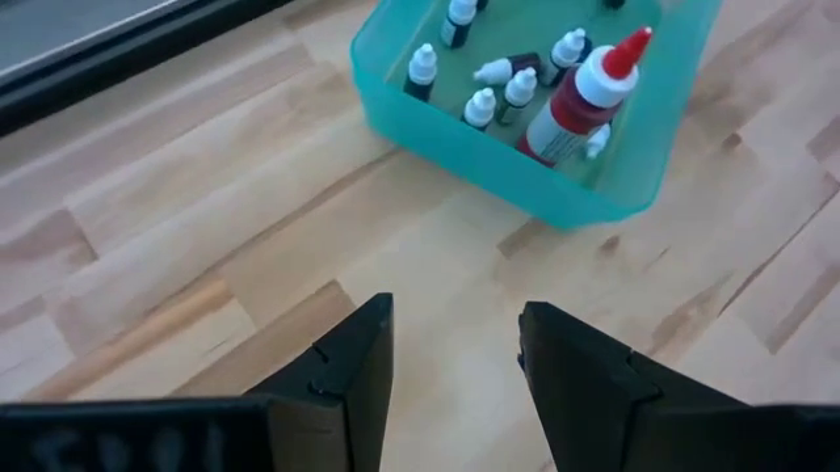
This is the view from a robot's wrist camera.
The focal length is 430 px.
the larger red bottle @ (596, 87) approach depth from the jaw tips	13 cm
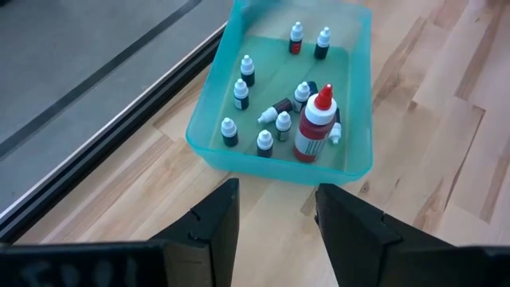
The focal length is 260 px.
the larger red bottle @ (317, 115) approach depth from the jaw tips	13 cm
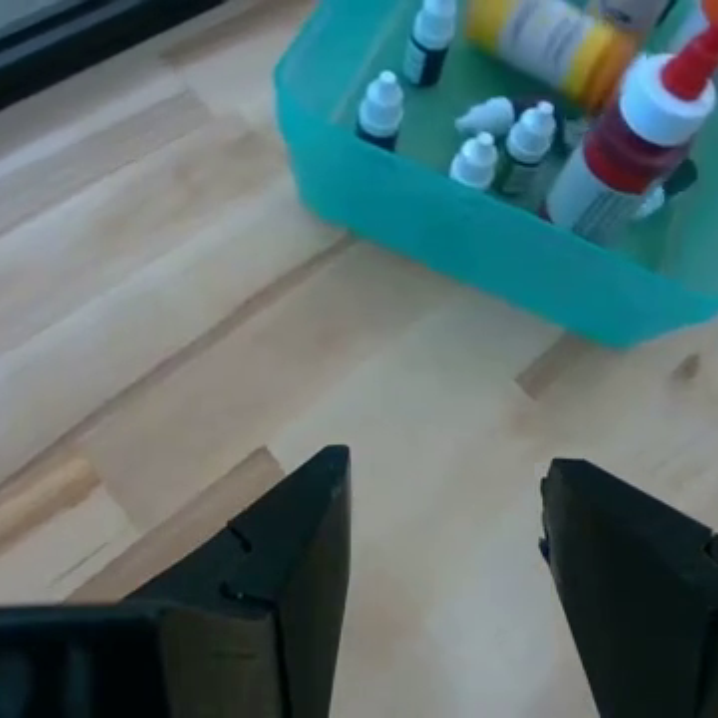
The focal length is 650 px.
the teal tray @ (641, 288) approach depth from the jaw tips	13 cm
